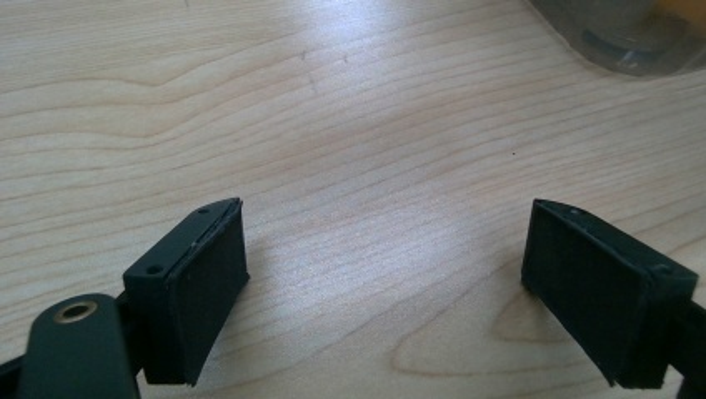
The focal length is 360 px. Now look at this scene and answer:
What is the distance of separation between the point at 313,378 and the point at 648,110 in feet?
0.488

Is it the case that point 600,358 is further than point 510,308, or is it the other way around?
point 510,308

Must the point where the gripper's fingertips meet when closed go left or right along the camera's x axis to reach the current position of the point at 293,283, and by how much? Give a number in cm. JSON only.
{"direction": "left", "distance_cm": 2.6}

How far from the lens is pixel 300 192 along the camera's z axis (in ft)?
0.383

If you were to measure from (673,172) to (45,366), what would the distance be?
0.554ft

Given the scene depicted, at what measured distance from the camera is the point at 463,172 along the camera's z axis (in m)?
0.120

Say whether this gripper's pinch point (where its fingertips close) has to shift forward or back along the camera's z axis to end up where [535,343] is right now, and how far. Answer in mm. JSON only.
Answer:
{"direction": "back", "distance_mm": 19}

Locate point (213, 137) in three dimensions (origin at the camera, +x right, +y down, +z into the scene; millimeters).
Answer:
(-49, -22, 126)

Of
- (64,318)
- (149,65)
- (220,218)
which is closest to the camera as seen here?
(64,318)

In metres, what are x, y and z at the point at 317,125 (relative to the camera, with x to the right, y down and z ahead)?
(-0.013, -0.027, 0.129)

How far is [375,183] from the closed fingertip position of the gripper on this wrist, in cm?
1.4

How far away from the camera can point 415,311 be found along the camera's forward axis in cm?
9.9

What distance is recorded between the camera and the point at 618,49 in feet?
0.476

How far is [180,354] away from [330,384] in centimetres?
4.0

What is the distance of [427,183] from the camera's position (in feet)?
0.387

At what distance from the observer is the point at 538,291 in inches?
3.70

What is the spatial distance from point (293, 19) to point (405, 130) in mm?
74

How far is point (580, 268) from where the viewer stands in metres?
0.071

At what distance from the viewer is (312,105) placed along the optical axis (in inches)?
5.24

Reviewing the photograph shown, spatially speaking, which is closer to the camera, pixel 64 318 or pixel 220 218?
pixel 64 318

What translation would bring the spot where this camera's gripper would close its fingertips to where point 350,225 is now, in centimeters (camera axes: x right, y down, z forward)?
(-1.0, 0.0, -0.2)

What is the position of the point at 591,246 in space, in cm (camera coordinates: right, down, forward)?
(4.5, 0.9, 6.8)

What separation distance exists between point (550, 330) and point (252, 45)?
5.72 inches

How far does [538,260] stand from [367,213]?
0.049 meters

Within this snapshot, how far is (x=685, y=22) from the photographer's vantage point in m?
0.148

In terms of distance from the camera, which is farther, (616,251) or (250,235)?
(250,235)

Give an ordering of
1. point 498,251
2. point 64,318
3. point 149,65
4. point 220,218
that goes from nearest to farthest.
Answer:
point 64,318 < point 220,218 < point 498,251 < point 149,65
